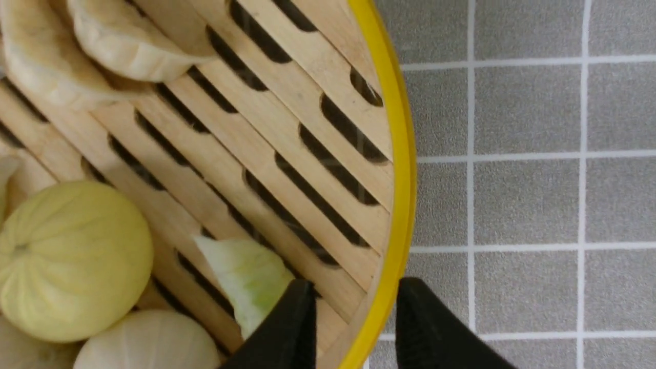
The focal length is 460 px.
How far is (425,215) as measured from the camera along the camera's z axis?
0.198m

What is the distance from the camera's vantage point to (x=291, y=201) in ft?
0.580

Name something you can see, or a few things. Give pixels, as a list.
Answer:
- steamer (307, 154)

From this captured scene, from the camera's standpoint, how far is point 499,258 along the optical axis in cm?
19.9

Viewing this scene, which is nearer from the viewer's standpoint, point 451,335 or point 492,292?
point 451,335

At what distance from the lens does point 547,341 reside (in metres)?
0.203

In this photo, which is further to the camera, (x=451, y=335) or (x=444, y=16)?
(x=444, y=16)

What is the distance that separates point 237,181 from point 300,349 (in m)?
0.096

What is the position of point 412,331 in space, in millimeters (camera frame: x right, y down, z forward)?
(16, 29, 98)

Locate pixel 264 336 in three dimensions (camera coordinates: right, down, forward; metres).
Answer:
(-0.014, 0.027, 0.088)

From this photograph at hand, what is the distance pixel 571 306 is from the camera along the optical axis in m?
0.200

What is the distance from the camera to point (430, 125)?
0.193 meters

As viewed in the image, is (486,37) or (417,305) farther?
(486,37)

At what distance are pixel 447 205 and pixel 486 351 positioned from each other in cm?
11.8

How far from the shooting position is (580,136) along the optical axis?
0.629 ft

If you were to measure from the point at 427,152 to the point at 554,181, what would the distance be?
54 millimetres

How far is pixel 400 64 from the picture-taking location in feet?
0.624

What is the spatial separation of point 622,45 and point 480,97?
0.194ft
